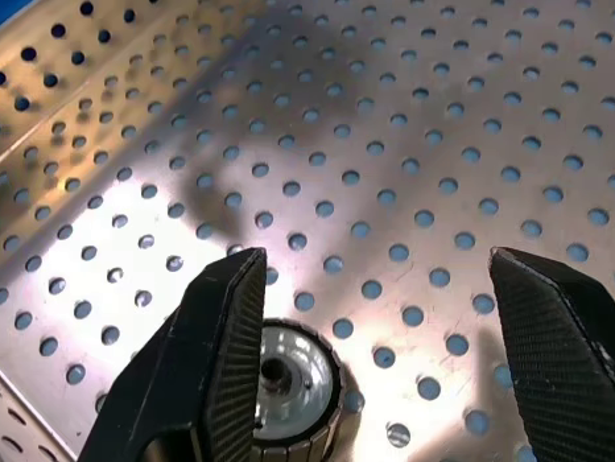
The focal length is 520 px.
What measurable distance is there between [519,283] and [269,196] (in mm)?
107

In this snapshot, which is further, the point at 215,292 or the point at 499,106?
the point at 499,106

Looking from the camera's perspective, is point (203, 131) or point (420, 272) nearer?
point (420, 272)

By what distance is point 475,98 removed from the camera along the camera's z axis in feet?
0.623

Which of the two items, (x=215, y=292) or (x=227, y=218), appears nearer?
(x=215, y=292)

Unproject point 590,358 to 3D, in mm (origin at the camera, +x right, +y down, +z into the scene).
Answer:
(37, 17, 67)

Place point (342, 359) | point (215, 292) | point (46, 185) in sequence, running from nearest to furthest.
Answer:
point (215, 292), point (342, 359), point (46, 185)

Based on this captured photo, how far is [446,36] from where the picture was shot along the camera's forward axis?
20.7 centimetres

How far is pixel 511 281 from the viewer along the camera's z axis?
0.097 m

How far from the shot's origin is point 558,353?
0.250 feet

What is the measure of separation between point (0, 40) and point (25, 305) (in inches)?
3.80

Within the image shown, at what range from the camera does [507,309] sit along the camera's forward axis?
0.332 ft

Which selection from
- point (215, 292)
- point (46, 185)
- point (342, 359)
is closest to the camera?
point (215, 292)

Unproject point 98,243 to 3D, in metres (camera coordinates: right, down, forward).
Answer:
(-0.074, 0.004, 0.185)

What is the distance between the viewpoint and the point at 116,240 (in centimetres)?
18.4

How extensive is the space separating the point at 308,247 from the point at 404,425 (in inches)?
2.43

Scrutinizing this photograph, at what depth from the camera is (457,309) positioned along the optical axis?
0.155 metres

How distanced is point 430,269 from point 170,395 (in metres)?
0.113

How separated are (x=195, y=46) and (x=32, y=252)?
0.354 ft

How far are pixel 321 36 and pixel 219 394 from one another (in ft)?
0.600

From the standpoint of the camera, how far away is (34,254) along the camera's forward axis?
185 millimetres

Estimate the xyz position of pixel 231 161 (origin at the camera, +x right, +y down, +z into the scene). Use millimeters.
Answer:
(-28, -26, 193)

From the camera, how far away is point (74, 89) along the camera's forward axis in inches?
8.63
